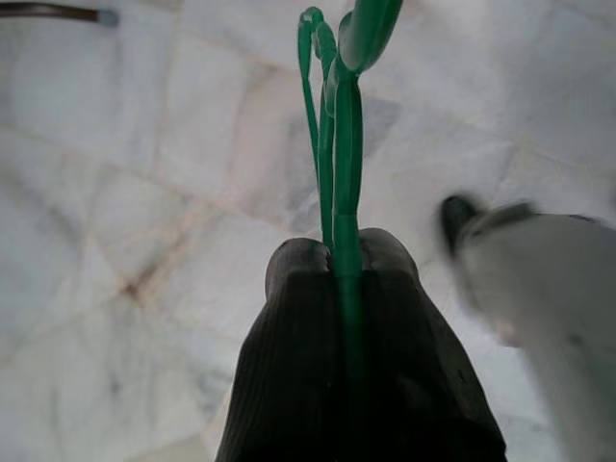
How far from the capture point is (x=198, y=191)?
0.71 meters

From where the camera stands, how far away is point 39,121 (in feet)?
2.75

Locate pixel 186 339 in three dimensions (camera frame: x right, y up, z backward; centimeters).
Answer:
(-24.9, -21.4, -76.2)

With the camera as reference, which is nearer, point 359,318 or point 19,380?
point 359,318

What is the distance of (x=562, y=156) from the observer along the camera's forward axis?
0.58 metres

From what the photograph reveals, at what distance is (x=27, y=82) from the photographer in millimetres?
843

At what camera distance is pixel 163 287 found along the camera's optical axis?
2.479 feet

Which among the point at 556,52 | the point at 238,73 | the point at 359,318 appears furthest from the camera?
the point at 238,73

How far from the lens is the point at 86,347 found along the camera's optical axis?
0.83 metres

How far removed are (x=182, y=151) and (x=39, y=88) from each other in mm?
411

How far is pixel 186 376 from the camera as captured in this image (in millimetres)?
779

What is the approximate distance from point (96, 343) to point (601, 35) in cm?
104.3

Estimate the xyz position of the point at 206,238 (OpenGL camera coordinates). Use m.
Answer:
(-0.196, -0.014, -0.716)

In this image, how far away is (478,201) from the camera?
0.61m

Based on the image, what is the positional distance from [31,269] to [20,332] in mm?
154

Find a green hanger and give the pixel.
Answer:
(337, 125)

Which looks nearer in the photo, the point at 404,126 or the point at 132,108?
the point at 404,126

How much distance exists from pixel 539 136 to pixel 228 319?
0.60m
